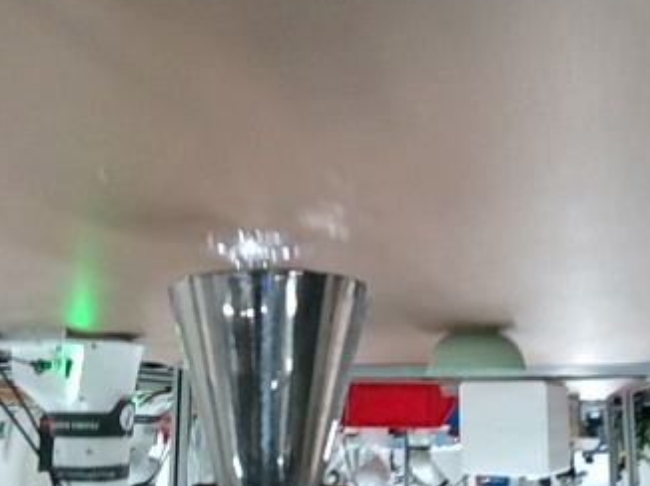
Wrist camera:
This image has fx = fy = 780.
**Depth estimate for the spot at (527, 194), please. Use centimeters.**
39.9

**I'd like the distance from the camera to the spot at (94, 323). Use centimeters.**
98.9

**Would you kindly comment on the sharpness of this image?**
The image is rather soft and grainy, with fine details looking blurry.

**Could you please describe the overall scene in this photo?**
The photo appears to be upside down, with a plain brownish tabletop filling the upper part of the view. A shiny tapered object stands out in front, with a pale green rounded object to the right and a white robot-like machine to the left. A cluttered room with a red object and a white boxy shape can be seen in the background.

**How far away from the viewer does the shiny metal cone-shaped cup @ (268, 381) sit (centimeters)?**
14.0

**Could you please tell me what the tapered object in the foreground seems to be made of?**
It seems to be made of shiny, polished metal.

